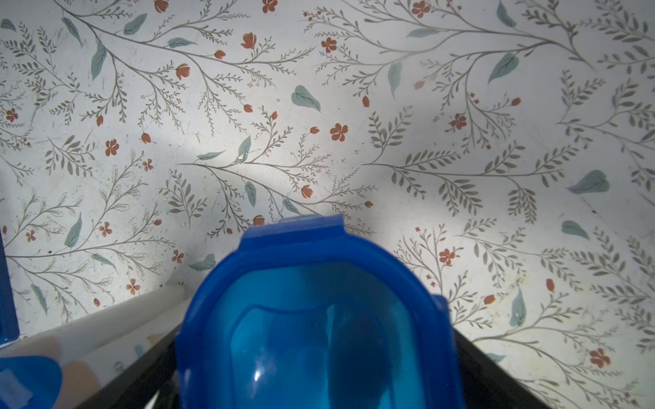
Kindly provide the distance between the point at (303, 26) and the point at (91, 190). [meters]
Going straight from the point at (303, 26) to the point at (91, 190) covers 0.271 m.
Find the distance between the point at (91, 190) and the camera. [meters]
In camera coordinates, the point at (91, 190) has a depth of 0.242 m.
Estimate the true distance between the point at (561, 277) and the point at (236, 233). [meters]
From the point at (561, 277) to the point at (236, 233) it is 0.291 m.
Distance from the point at (203, 347) to the point at (57, 77) in meters?
The 3D distance between the point at (57, 77) and the point at (203, 347) comes to 0.351 m.
Depth to the point at (57, 77), please. [meters]
The estimated depth of the point at (57, 77) from the camera is 0.252 m.
Say the depth of the point at (584, 248). [meters]
Along the camera's viewing axis, the point at (584, 248) is 0.195 m out.
How much farther from the viewer is the point at (303, 26) than the point at (203, 347) in meters?
With the point at (203, 347) set to zero depth, the point at (303, 26) sits at 0.153 m.
